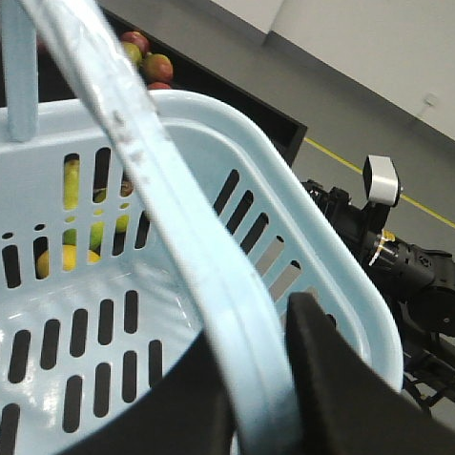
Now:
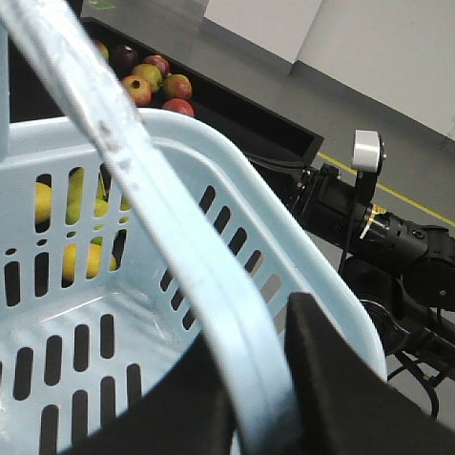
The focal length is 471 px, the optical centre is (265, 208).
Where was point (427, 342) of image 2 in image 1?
[425, 363]
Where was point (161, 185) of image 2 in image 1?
moved
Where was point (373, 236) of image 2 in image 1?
[382, 263]
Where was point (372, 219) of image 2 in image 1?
[381, 246]
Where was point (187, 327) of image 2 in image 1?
hidden
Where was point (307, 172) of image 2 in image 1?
[315, 192]
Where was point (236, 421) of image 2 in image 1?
on the gripper
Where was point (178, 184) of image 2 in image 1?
moved
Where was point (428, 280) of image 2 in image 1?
[432, 307]
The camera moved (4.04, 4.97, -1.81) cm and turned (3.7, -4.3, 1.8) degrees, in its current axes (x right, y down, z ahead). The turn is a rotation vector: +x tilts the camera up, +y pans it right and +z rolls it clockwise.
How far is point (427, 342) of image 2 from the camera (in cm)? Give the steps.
Match in image 1: (425, 363)
Lens distortion: small
Without the rotation = (425, 363) rotated by (-3.7, 4.3, -1.8) degrees = (476, 397)
Disparity in y = 397 - 342 = 55 px
Pixels from centre = 397 - 208 = 189 px
Depth = (focal length * move down - pixels from centre * move ahead) / disparity = (471 * 4.97 - 189 * (-1.81)) / 55 = (2340.87 - (-342.09)) / 55 = 2682.96 / 55 = 48.8 cm
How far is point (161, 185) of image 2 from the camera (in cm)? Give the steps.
Match in image 1: it moved, so can't triangulate
Depth: about 10.1 cm
